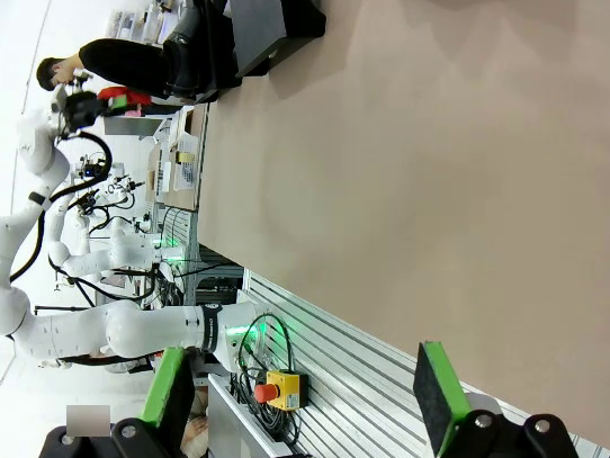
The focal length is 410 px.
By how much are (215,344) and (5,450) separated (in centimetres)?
311.0

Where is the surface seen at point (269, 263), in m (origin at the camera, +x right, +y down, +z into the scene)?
(-0.059, 0.058, 0.670)

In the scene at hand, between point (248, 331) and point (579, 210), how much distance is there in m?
0.896

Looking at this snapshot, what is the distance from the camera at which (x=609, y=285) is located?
0.200m

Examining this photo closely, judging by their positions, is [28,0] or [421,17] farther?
[28,0]

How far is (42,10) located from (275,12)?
5.682 meters

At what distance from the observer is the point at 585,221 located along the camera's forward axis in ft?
0.721

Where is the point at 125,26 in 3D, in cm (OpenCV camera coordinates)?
(-239.4, -276.5, 466.5)

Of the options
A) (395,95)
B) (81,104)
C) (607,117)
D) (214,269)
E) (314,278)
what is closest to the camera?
(607,117)

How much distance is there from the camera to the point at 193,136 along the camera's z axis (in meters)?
2.010

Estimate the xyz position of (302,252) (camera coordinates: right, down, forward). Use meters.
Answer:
(-0.004, 0.033, 0.573)

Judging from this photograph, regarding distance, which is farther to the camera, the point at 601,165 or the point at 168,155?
the point at 168,155

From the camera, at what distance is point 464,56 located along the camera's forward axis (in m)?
0.321

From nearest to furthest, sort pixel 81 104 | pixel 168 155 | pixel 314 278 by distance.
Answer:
pixel 314 278 → pixel 81 104 → pixel 168 155

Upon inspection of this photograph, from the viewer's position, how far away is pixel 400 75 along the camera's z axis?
401mm

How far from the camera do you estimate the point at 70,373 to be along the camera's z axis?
3.882 meters

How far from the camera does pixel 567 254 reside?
0.231 m

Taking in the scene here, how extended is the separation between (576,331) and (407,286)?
0.175 meters

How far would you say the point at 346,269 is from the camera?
0.470 m

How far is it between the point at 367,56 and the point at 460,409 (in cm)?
44.1

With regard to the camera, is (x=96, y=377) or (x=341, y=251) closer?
(x=341, y=251)

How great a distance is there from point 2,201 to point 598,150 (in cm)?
517.5

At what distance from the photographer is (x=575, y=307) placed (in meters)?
0.221
